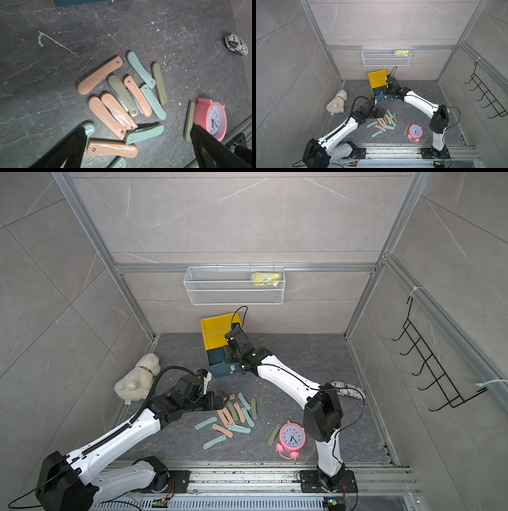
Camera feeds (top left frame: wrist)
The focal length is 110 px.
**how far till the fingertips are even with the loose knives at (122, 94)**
Around 123 millimeters to go.

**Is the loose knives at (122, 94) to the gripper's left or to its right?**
Left for the loose knives at (122, 94).

